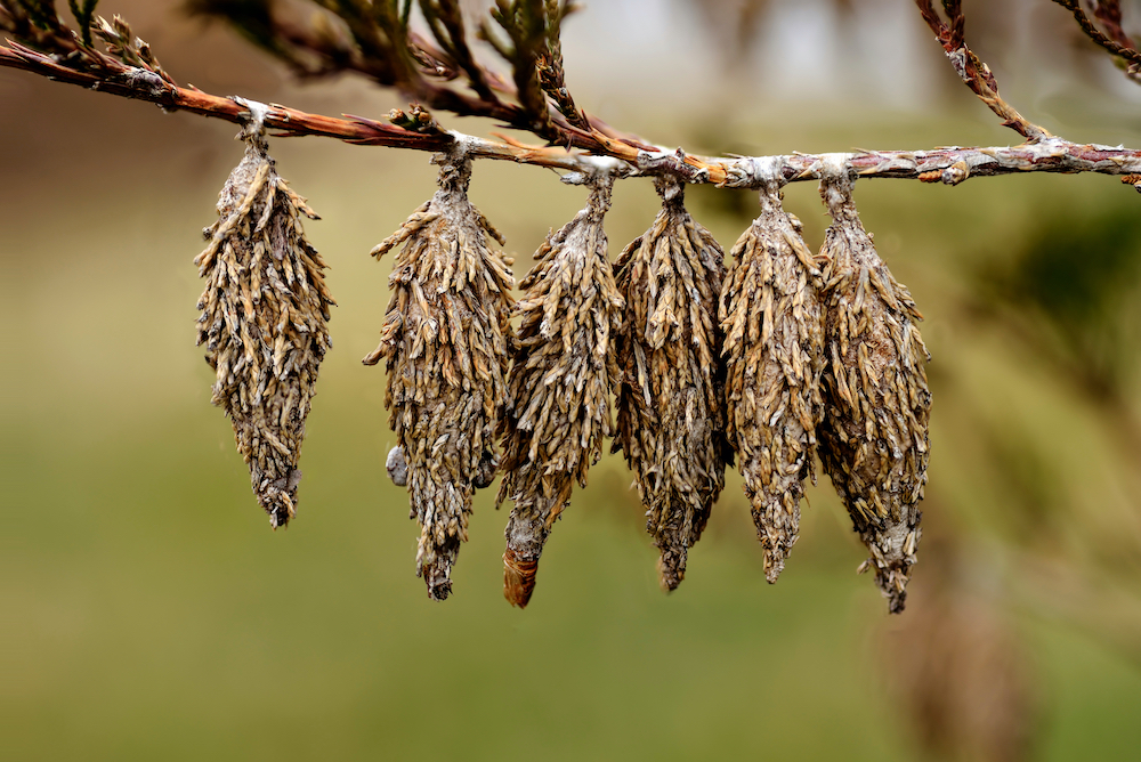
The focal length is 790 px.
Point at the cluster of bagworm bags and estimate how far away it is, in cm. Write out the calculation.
Location: (589, 358)
Edge pixels: (201, 324), (925, 410)
Size in the image = sqrt((925 - 201)^2 + (410 - 324)^2) = 729 px
Actual size ≈ 7.6 cm
Distance from the camera = focal length * actual size / size in the image = 790 * 7.6 / 729 = 8.2 cm
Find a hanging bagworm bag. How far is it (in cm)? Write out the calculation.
Location: (446, 363)
Edge pixels: (439, 599), (450, 154)
Size in the image = sqrt((450 - 439)^2 + (599 - 154)^2) = 445 px
Actual size ≈ 4.5 cm
Distance from the camera = focal length * actual size / size in the image = 790 * 4.5 / 445 = 8.0 cm
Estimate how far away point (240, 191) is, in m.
0.077
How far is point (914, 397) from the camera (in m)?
0.084
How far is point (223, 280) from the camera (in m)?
0.075
